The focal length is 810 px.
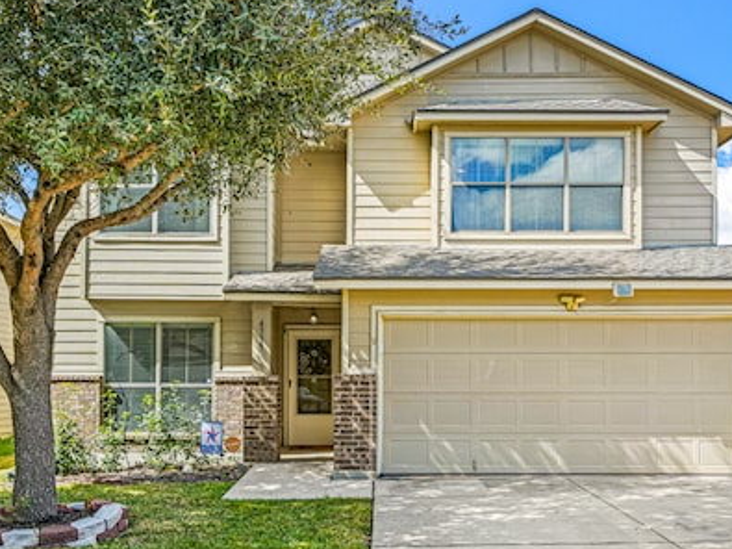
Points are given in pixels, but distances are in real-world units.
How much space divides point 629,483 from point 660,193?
4272mm

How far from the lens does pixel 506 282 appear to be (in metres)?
10.3

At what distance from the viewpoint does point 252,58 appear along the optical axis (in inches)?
257

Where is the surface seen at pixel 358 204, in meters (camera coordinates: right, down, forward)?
(-0.10, -1.03, 11.96)

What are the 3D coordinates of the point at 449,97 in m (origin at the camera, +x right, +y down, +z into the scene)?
(1.25, -2.64, 11.96)

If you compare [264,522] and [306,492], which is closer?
[264,522]

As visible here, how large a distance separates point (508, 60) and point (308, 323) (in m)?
5.31

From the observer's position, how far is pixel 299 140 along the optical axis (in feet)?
29.3

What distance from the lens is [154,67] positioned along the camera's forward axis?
6331 millimetres

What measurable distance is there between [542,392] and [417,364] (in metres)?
1.70

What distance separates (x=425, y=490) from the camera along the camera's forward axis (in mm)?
9703

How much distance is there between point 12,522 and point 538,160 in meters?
7.86

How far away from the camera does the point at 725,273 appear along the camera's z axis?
10.2 meters

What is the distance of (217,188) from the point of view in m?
10.2

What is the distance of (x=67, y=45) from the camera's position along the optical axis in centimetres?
631

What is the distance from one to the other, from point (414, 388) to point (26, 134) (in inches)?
243

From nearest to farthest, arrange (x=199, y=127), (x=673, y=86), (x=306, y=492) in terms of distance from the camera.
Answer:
(x=199, y=127)
(x=306, y=492)
(x=673, y=86)

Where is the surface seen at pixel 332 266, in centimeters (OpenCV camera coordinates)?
(-44, -12, 1081)

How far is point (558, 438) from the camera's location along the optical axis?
1083 cm

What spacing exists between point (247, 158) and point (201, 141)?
3.28ft

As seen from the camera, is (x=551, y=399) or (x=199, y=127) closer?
(x=199, y=127)

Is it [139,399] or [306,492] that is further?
[139,399]

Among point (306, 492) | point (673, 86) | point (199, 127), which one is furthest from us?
point (673, 86)
